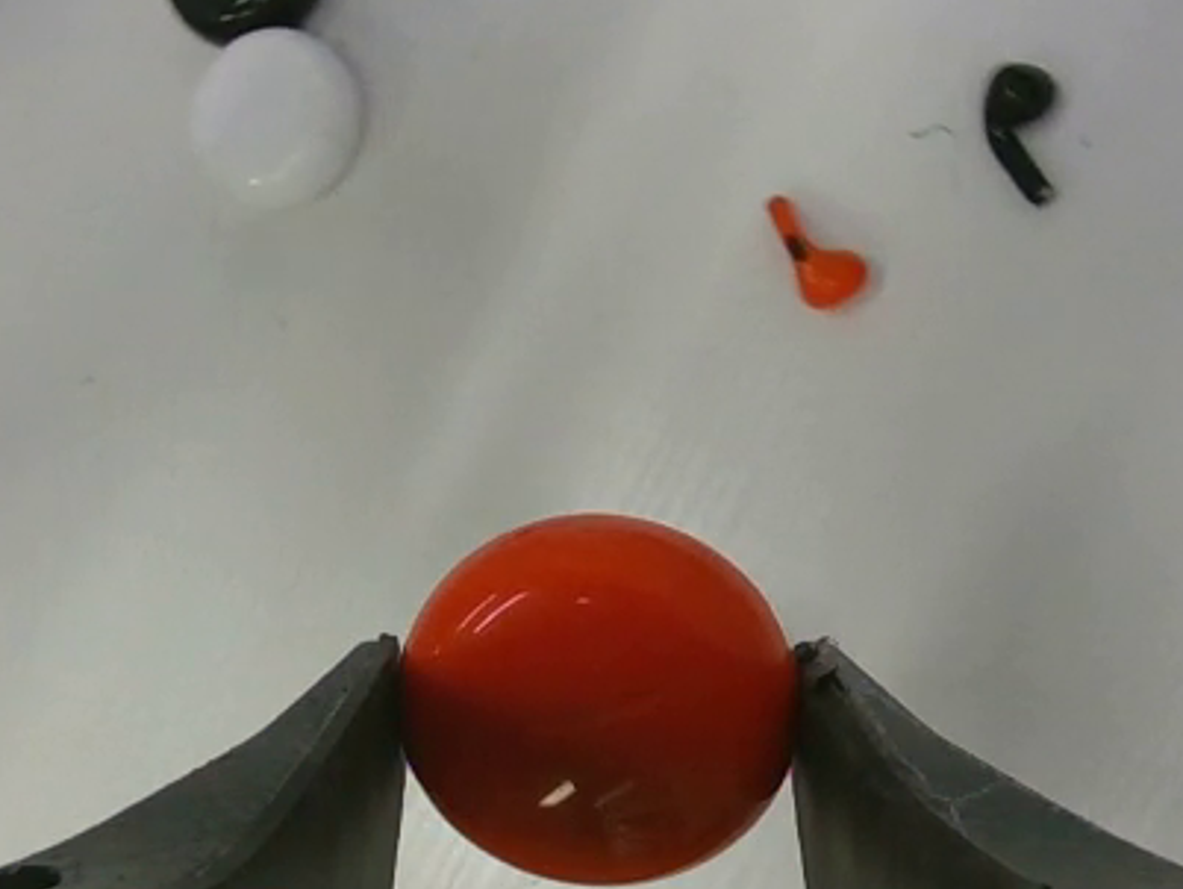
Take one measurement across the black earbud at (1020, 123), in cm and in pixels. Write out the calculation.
Real span ≈ 2.8 cm
Edges: (1018, 189), (1022, 65)
Span in pixels = √((1022 − 1018)² + (189 − 65)²) = 124 px
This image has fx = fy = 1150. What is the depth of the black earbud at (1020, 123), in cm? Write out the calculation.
Depth = focal length × real span / span in pixels = 1150 × 2.8 / 124 = 26.0 cm
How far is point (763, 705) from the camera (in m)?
0.132
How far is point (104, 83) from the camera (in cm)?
34.7
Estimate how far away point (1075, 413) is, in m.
0.253
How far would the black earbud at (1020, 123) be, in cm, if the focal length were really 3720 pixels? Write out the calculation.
Depth = focal length × real span / span in pixels = 3720 × 2.8 / 124 = 84.0 cm
